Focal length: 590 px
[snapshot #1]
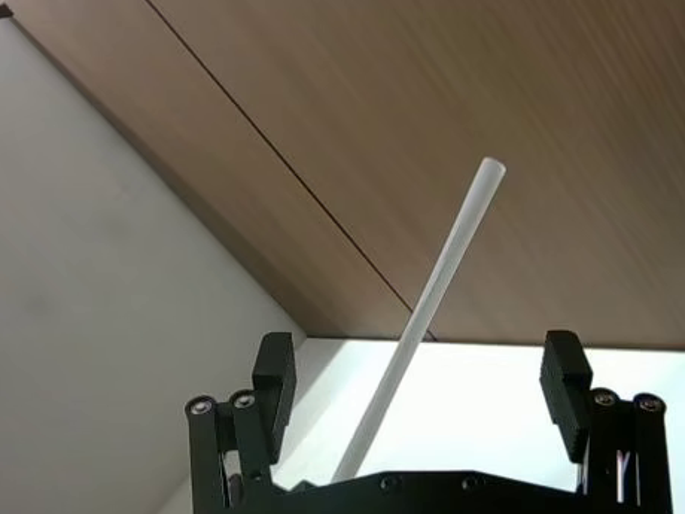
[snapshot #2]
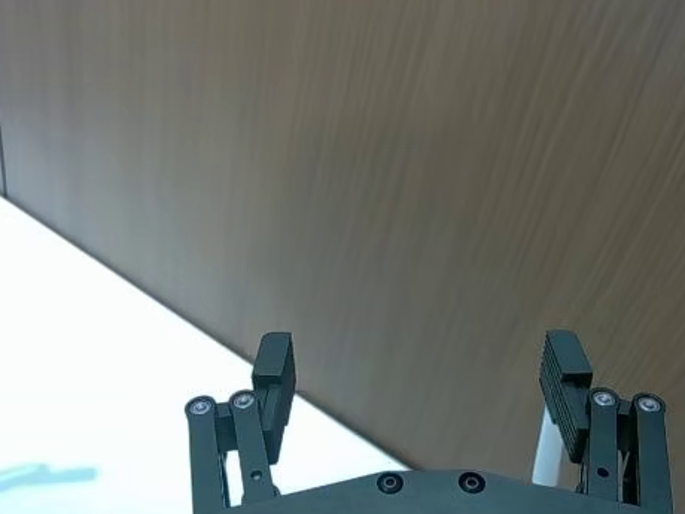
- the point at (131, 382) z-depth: 17.9 in
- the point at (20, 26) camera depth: 20.5 in
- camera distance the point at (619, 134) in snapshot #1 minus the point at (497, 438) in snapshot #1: -6.6 in
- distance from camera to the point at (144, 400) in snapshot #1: 37.3 in
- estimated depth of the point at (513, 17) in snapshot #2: 11.5 in
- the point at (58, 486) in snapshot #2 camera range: 14.7 in
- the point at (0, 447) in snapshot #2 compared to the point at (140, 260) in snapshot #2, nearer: the point at (0, 447) in snapshot #2
